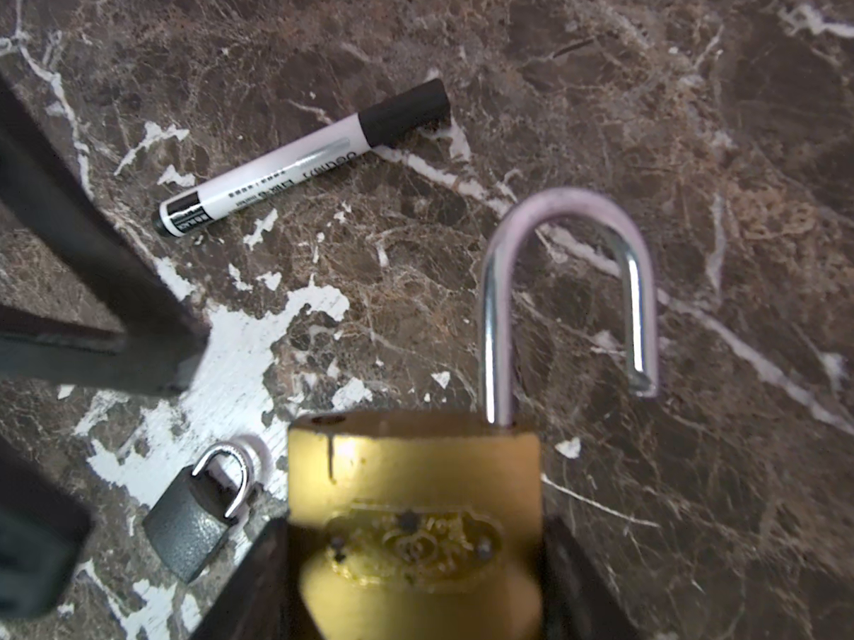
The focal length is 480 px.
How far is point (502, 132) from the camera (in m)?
0.200
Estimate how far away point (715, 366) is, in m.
0.167
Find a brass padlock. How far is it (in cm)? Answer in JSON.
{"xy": [413, 493], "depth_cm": 8.3}
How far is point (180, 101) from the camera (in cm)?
24.4
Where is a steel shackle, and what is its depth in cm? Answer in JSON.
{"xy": [565, 205], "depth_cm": 9.4}
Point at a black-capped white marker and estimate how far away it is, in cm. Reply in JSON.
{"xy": [300, 163], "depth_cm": 20.5}
